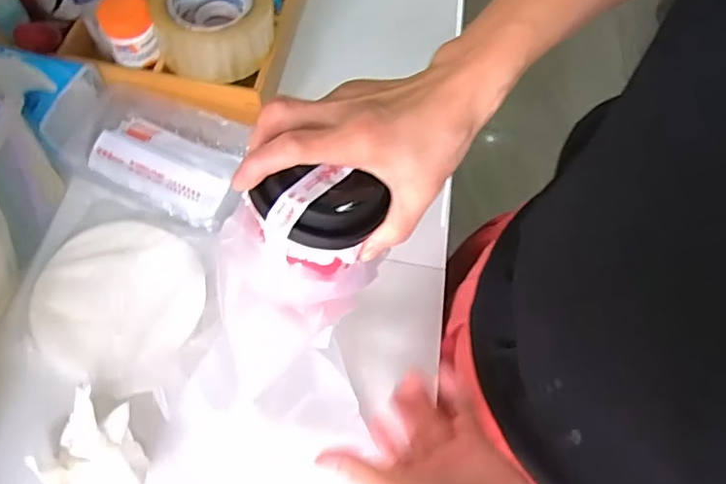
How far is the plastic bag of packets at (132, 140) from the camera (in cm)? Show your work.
Edge pixels: (40, 124), (237, 199)
Real size ≈ 20.7 cm
Size in pixels = √((237 - 40)² + (199 - 124)²) = 211 px
Focal length ≈ 540 px
Distance = focal length · real size / size in pixels = 540 · 20.7 / 211 = 53.0 cm
